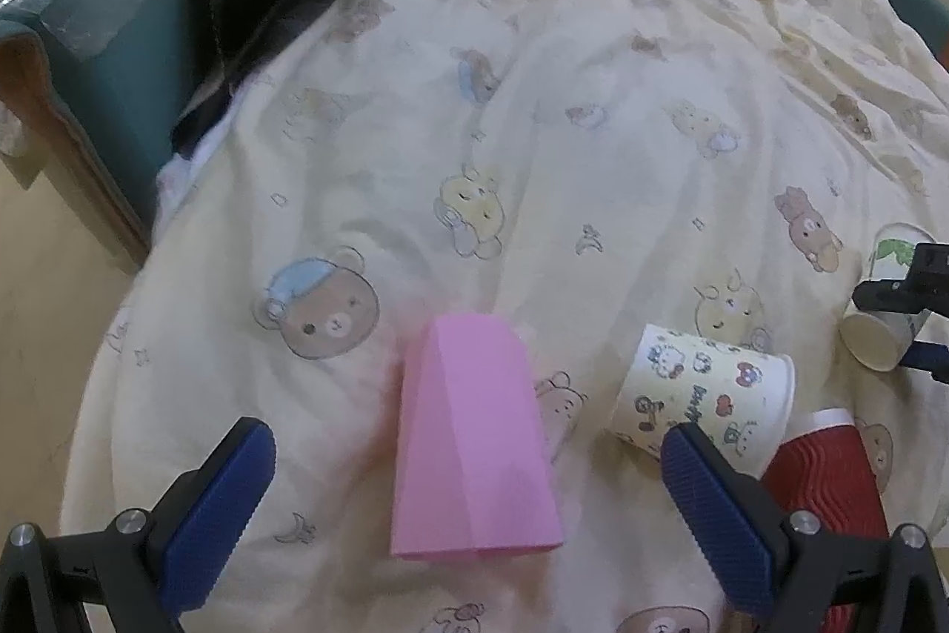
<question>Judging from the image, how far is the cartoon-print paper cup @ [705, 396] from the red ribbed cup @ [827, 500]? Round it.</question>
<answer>approx. 8cm</answer>
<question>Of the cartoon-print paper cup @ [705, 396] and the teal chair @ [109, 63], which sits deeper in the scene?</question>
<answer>the teal chair</answer>
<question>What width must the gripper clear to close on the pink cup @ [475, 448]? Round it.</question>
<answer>approx. 5cm</answer>
